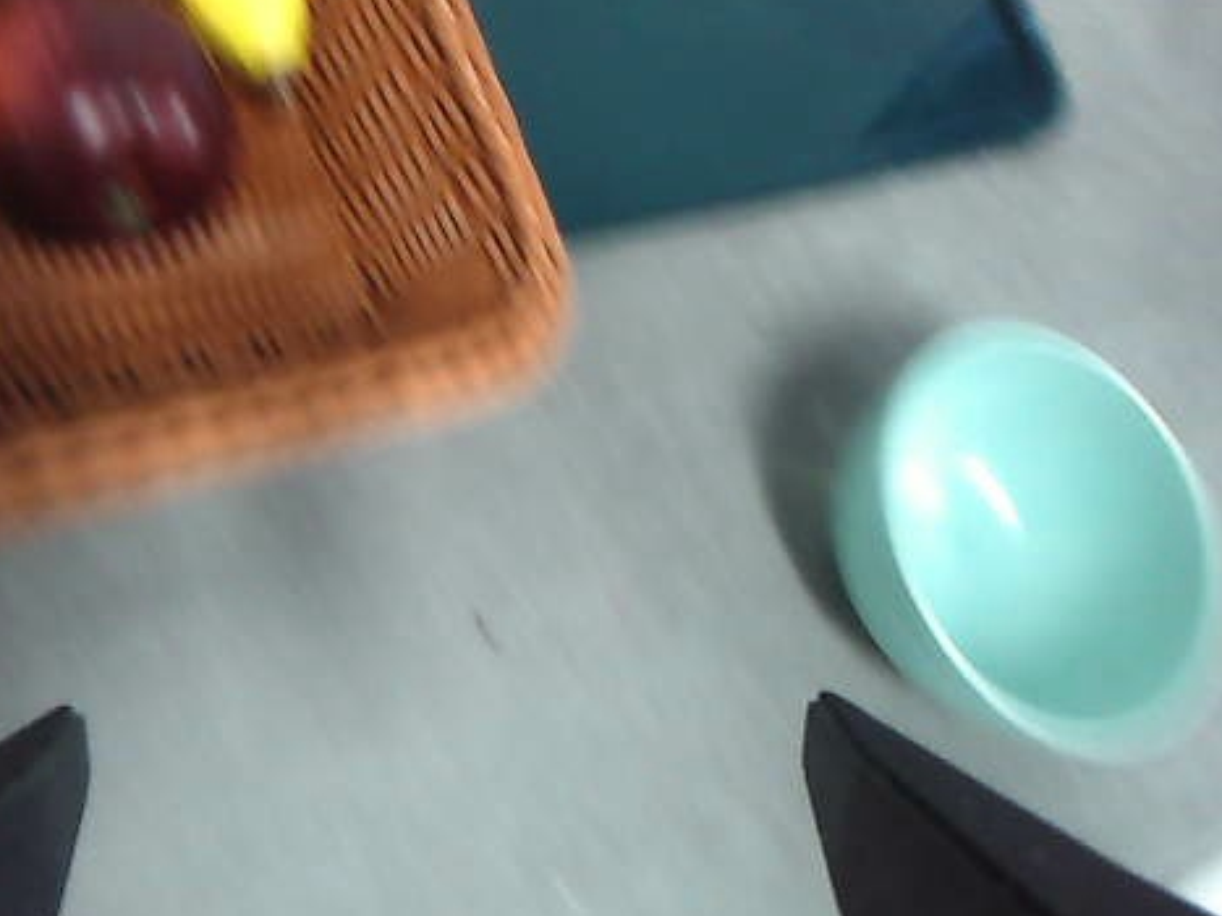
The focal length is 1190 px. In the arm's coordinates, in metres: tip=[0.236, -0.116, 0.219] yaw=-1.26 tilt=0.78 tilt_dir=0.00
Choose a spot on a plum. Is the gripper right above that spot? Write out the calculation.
Plum: at (98, 113)
Going straight down, the gripper lands at: (229, 844)
Error right in the picture: about -0.049 m
Error up in the picture: about 0.152 m
Picture right, in the arm's axes = (cos(yaw), sin(yaw)) = (cos(-1.26), sin(-1.26)) = (0.306, -0.952)
Picture up, in the arm's axes = (-sin(yaw), cos(yaw)) = (0.952, 0.306)
Move = error right * picture right + error up * picture up = -0.049 * (0.306, -0.952) + 0.152 * (0.952, 0.306) = (0.130, 0.093) m
New position = tip + move = (0.236, -0.116) + (0.130, 0.093) = (0.366, -0.023) m
Distance to move = sqrt(0.130^2 + 0.093^2) = 0.160 m
Lined up (within 0.02 m)? 0.160 >= 0.02, so no
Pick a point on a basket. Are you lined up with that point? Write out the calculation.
Basket: at (121, 451)
Going straight down, the gripper lands at: (229, 844)
Error right in the picture: about -0.036 m
Error up in the picture: about 0.077 m
Picture right, in the arm's axes = (cos(yaw), sin(yaw)) = (cos(-1.26), sin(-1.26)) = (0.306, -0.952)
Picture up, in the arm's axes = (-sin(yaw), cos(yaw)) = (0.952, 0.306)
Move = error right * picture right + error up * picture up = -0.036 * (0.306, -0.952) + 0.077 * (0.952, 0.306) = (0.062, 0.058) m
New position = tip + move = (0.236, -0.116) + (0.062, 0.058) = (0.298, -0.058) m
Distance to move = sqrt(0.062^2 + 0.058^2) = 0.085 m
Lined up (within 0.02 m)? 0.085 >= 0.02, so no
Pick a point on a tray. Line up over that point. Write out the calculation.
Tray: at (720, 3)
Going straight down, the gripper lands at: (229, 844)
Error right in the picture: about 0.155 m
Error up in the picture: about 0.289 m
Picture right, in the arm's axes = (cos(yaw), sin(yaw)) = (cos(-1.26), sin(-1.26)) = (0.306, -0.952)
Picture up, in the arm's axes = (-sin(yaw), cos(yaw)) = (0.952, 0.306)
Move = error right * picture right + error up * picture up = 0.155 * (0.306, -0.952) + 0.289 * (0.952, 0.306) = (0.323, -0.059) m
New position = tip + move = (0.236, -0.116) + (0.323, -0.059) = (0.559, -0.175) m
Distance to move = sqrt(0.323^2 + (-0.059)^2) = 0.328 m
Lined up to begin with (within 0.02 m)? 0.328 >= 0.02, so no
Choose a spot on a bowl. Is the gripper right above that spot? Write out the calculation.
Bowl: at (1040, 540)
Going straight down, the gripper lands at: (229, 844)
Error right in the picture: about 0.268 m
Error up in the picture: about 0.102 m
Picture right, in the arm's axes = (cos(yaw), sin(yaw)) = (cos(-1.26), sin(-1.26)) = (0.306, -0.952)
Picture up, in the arm's axes = (-sin(yaw), cos(yaw)) = (0.952, 0.306)
Move = error right * picture right + error up * picture up = 0.268 * (0.306, -0.952) + 0.102 * (0.952, 0.306) = (0.179, -0.224) m
New position = tip + move = (0.236, -0.116) + (0.179, -0.224) = (0.415, -0.340) m
Distance to move = sqrt(0.179^2 + (-0.224)^2) = 0.287 m
Lined up (within 0.02 m)? 0.287 >= 0.02, so no
